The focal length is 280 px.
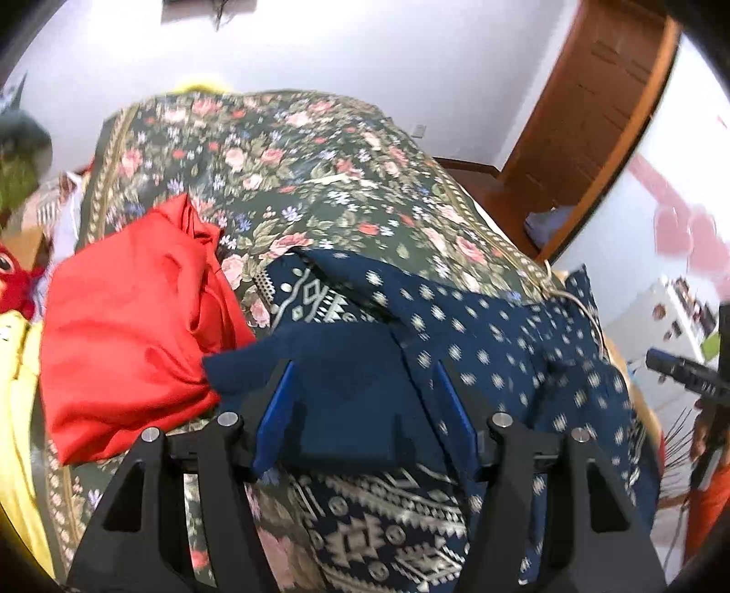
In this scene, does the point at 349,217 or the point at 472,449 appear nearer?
the point at 472,449

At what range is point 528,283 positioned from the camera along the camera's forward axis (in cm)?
37.9

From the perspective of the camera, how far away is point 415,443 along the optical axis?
0.18 metres

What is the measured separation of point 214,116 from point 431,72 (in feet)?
4.40

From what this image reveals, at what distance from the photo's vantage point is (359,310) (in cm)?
23.9

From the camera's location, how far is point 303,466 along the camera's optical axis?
0.16m

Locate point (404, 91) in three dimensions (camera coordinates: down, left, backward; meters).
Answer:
(-1.114, -0.210, -1.244)

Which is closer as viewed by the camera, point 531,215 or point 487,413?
point 487,413

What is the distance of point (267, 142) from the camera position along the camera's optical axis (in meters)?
0.44

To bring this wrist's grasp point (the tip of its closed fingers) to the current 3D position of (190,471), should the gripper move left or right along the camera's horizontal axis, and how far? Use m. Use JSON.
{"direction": "left", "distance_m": 0.052}

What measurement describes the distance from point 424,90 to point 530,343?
1589 mm

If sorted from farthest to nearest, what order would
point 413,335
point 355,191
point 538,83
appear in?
point 538,83 → point 355,191 → point 413,335

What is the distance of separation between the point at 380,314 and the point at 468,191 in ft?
5.69

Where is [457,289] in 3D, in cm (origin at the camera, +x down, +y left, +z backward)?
(-0.4, -9.3, -27.4)

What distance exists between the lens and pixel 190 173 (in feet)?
1.16

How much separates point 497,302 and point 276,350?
0.748ft

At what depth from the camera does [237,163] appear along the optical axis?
0.41 metres

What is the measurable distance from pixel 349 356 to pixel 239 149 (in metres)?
0.42

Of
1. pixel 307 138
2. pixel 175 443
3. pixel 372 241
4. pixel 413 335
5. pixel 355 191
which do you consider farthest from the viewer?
pixel 307 138

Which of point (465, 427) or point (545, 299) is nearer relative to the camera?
point (465, 427)

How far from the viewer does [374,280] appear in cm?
22.9

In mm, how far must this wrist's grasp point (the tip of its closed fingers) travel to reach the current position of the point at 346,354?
75

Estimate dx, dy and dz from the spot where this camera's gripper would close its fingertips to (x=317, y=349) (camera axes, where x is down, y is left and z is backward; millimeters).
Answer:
(5, 34, -61)

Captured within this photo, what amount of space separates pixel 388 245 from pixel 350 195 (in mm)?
83

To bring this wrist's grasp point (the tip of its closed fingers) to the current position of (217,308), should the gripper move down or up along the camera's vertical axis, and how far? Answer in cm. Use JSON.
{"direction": "up", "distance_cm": 2.4}

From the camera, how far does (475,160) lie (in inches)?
74.02

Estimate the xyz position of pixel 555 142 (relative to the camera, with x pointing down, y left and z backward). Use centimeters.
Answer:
(-104.1, -130.5, -138.2)
